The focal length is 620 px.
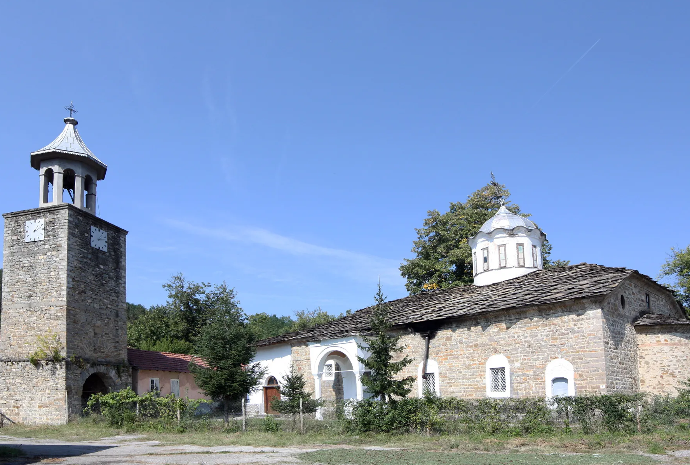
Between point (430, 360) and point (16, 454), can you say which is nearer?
point (16, 454)

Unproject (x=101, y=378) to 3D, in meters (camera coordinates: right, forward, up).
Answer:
(-11.01, 27.94, -6.62)

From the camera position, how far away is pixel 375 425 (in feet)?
58.8

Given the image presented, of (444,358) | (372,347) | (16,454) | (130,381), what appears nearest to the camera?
(16,454)

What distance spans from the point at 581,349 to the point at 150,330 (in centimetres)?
3673

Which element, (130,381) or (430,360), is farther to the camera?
(130,381)

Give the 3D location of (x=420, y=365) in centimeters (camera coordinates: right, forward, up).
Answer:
(286, 2345, -502)

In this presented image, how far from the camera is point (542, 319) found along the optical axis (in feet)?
66.3

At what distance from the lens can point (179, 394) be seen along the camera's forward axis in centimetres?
3382

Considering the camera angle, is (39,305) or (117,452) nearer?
(117,452)

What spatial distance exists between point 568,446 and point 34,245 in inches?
897

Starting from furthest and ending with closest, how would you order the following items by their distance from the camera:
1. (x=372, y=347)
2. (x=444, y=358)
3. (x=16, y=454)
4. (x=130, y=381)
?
(x=130, y=381), (x=444, y=358), (x=372, y=347), (x=16, y=454)

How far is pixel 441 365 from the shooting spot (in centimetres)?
2283

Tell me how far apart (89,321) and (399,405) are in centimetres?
1562

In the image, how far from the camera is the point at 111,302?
2882 cm

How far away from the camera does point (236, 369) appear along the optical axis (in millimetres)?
22405

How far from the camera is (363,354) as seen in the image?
24599 mm

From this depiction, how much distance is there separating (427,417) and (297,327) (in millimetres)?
42527

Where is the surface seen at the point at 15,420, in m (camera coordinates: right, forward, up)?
(-13.43, 25.18, -7.68)

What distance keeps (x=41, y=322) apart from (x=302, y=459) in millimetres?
17112

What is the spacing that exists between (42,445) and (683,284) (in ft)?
118

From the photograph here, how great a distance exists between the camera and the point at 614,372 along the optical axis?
751 inches

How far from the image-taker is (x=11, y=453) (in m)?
14.0
